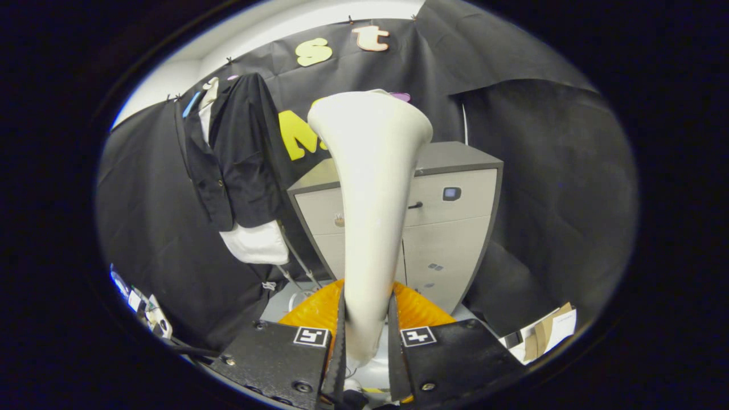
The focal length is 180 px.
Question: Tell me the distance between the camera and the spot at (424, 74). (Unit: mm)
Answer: 568

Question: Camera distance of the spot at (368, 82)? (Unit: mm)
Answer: 588

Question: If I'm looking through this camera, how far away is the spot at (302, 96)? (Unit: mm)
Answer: 549

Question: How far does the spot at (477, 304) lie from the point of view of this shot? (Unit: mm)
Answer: 491

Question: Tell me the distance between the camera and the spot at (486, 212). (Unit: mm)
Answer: 299

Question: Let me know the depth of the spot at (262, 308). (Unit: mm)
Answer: 545

